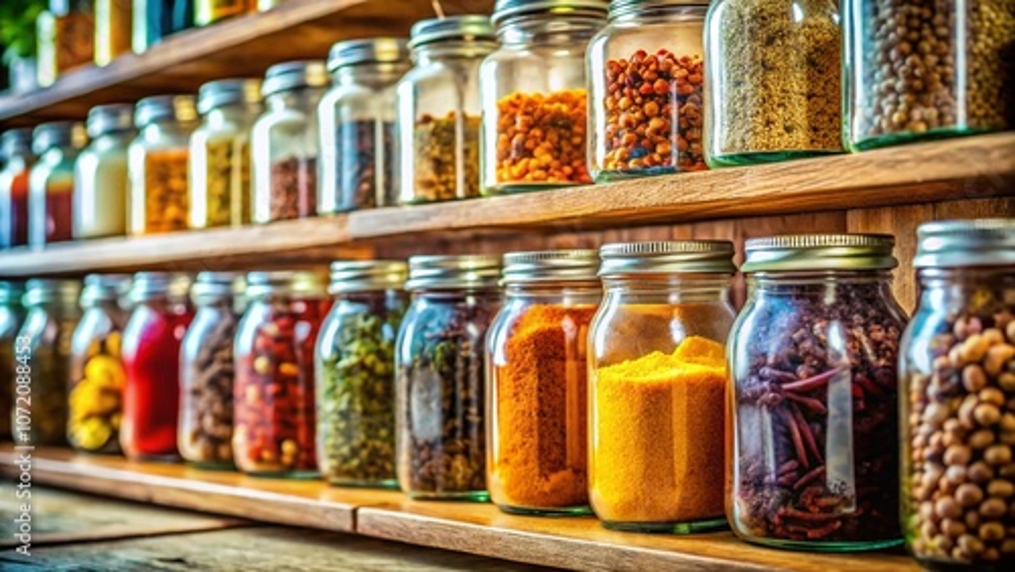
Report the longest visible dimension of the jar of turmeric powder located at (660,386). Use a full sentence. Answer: A ruler laid along the jar of turmeric powder located at (660,386) would read about 0.134 m.
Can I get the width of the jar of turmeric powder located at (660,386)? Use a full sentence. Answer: A gripper closing on the jar of turmeric powder located at (660,386) needs an opening of about 0.063 m.
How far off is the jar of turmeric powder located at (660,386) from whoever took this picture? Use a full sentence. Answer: From the lens, the jar of turmeric powder located at (660,386) is about 1.040 m away.
